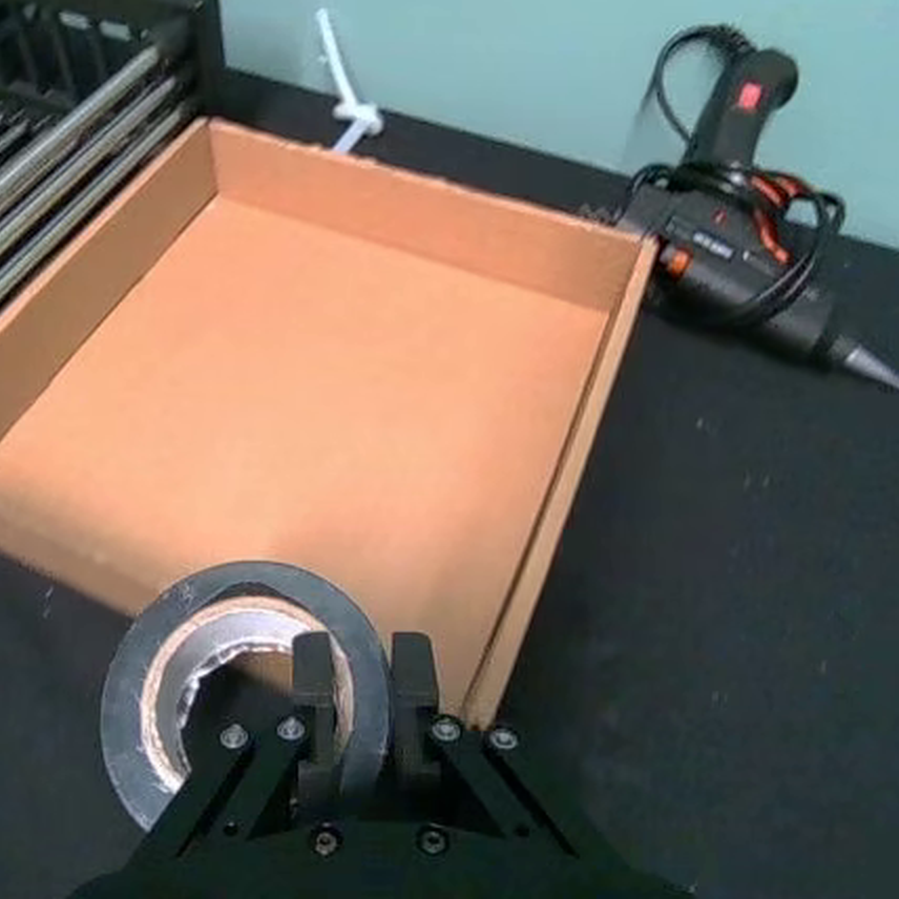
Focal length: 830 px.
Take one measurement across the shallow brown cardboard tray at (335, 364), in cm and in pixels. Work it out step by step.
True size: about 20.1 cm
Opposite edges: (8, 305), (574, 486)
Apparent size = sqrt((574 - 8)^2 + (486 - 305)^2) = 594 px
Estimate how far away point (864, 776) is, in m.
0.226
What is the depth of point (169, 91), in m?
0.343
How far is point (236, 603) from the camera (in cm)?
18.7
